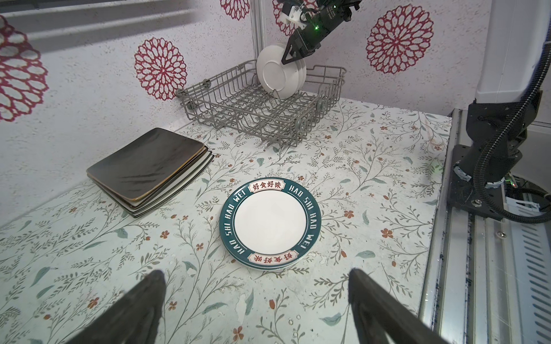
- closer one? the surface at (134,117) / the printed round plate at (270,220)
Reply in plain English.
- The printed round plate at (270,220), by the look of it.
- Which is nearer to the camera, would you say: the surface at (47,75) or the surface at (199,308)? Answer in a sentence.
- The surface at (199,308) sits closer.
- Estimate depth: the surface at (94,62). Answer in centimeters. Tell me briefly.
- Roughly 49.3 cm from the viewpoint.
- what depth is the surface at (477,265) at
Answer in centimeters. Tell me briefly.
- 27.9 cm.
